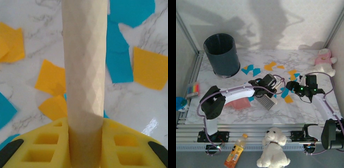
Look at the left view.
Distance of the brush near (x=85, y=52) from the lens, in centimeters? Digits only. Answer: 6.1
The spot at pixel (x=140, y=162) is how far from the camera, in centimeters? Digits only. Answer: 6.3
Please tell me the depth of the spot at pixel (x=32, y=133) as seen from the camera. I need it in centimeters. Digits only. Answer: 7.5
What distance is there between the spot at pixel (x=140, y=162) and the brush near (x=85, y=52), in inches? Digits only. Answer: 2.2
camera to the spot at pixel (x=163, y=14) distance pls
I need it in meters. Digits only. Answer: 0.210
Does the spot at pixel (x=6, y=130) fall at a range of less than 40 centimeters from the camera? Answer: yes
